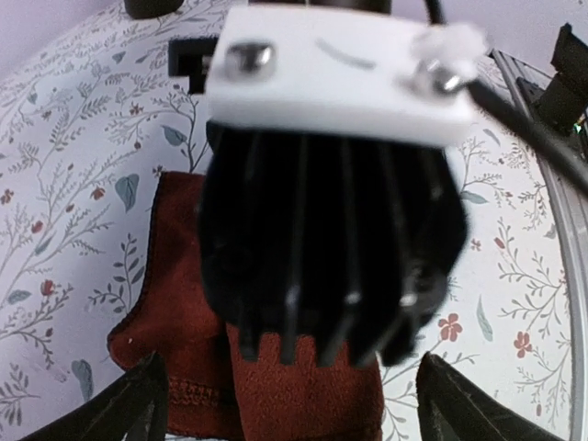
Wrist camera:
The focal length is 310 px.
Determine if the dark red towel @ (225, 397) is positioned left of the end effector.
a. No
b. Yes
b
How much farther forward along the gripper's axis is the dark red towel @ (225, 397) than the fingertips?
17 mm
